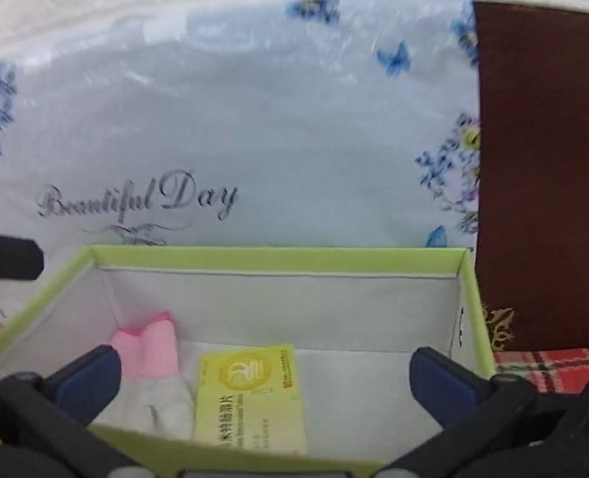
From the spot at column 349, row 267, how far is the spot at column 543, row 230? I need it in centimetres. 13.5 centimetres
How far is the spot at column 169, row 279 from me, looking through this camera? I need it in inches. 12.7 inches
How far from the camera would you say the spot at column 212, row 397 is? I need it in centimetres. 27.3 centimetres
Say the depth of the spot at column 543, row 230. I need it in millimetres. 269 millimetres
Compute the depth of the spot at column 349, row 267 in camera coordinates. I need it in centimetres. 28.9 centimetres
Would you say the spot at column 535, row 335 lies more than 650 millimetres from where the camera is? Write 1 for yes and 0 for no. 0
